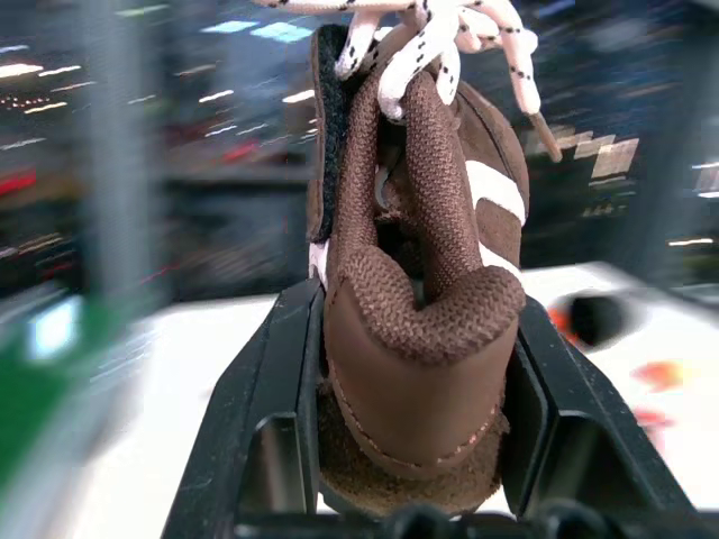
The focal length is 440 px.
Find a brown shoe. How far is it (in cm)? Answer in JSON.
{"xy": [428, 212], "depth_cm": 7.5}
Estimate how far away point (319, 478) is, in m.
0.075
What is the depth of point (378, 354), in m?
0.061
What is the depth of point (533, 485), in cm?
6.6
